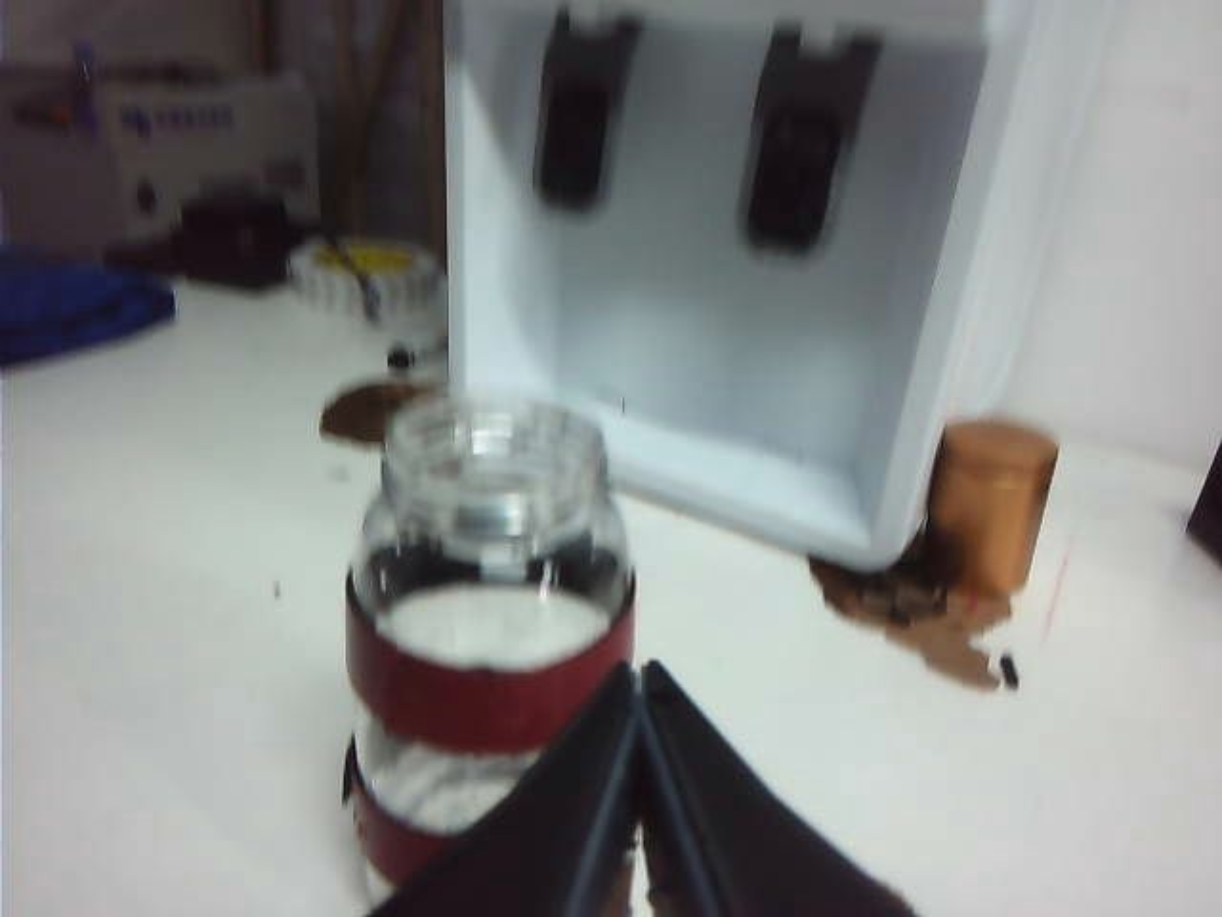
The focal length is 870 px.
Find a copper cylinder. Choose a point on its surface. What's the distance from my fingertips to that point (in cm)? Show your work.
Where the fingertips would meet: at (540, 794), depth ≈ 9.6 cm
Copper cylinder: at (995, 469), depth ≈ 35.9 cm
Forward = object depth - fingertip depth = 35.9 - 9.6 = 26.3 cm
Right of the fingertips ≈ 16.3 cm
Down from the fingertips ≈ -3.2 cm
Straight-line distance = √(forward² + right² + down²) = √(26.3² + 16.3² + (-3.2)²) = 31.1 cm
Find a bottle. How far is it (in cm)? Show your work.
Position in the image: (489, 583)
Edge pixels: (348, 648), (631, 648)
Size in pixels = 631 - 348 = 283 px
Real size ≈ 5.9 cm
Depth = focal length × real size / size in pixels = 870 × 5.9 / 283 = 18.1 cm
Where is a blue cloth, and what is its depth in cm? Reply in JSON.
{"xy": [62, 306], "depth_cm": 55.3}
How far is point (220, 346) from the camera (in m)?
0.583
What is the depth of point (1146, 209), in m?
0.492
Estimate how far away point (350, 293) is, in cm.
67.5
